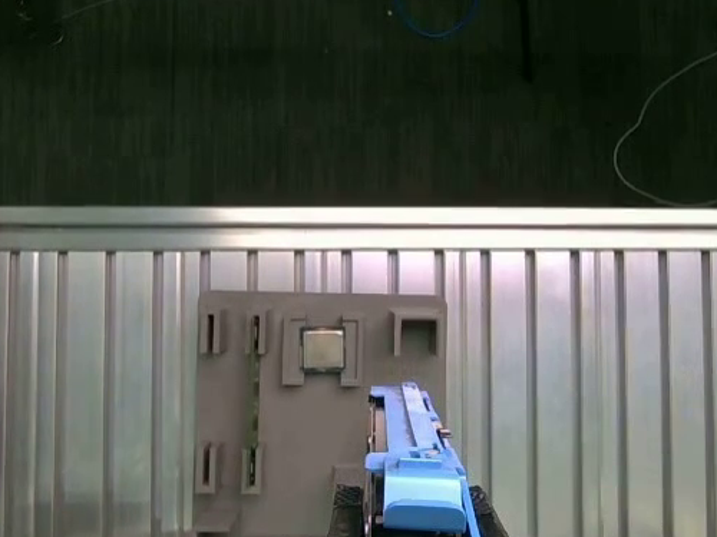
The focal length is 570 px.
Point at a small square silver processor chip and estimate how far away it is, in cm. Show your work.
Pixel: (320, 344)
Opposite edges: (323, 328), (323, 371)
Span in the image = 371 - 328 = 43 px
Real span ≈ 3.5 cm
Depth = focal length × real span / span in the image = 570 × 3.5 / 43 = 46.4 cm
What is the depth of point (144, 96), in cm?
128.9
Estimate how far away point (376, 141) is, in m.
1.309
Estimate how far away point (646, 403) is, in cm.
49.0
